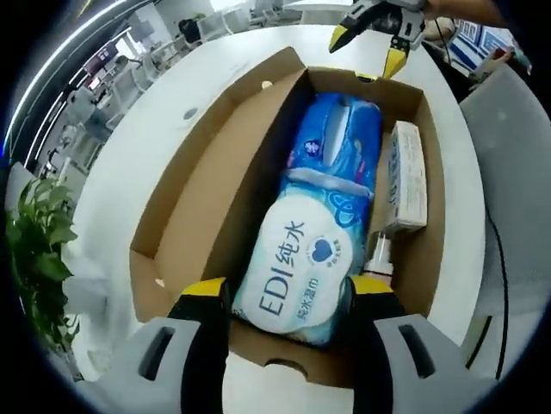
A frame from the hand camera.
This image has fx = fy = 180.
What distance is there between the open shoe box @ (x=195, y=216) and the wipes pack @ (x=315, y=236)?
11 cm
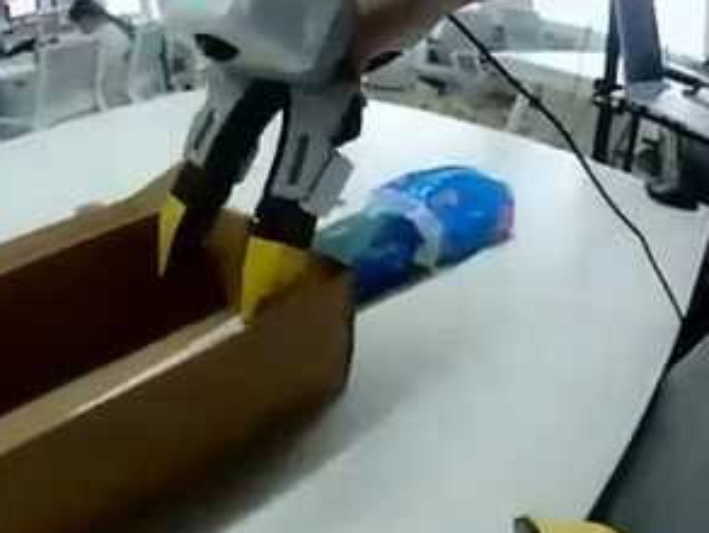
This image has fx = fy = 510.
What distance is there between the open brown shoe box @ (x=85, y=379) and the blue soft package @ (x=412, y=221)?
29 cm
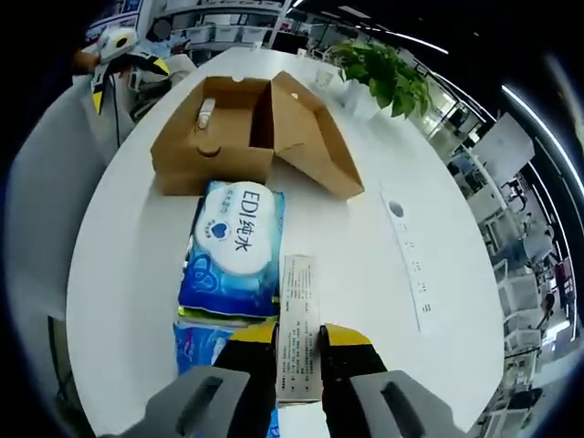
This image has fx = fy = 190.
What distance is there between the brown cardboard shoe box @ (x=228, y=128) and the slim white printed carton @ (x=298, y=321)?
38 cm
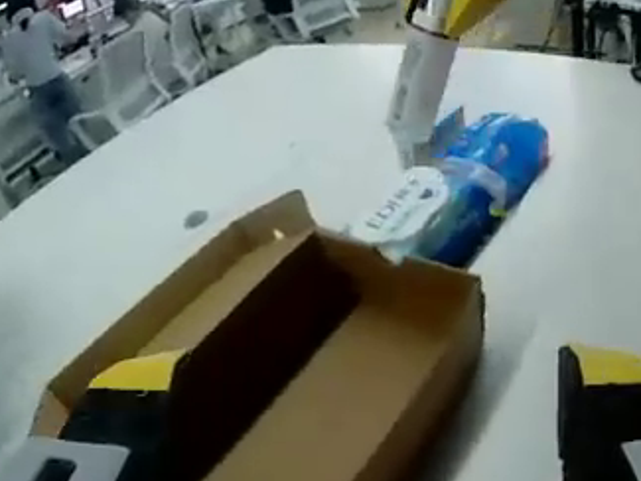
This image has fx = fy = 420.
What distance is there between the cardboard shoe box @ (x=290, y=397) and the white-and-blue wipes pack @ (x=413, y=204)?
21 cm
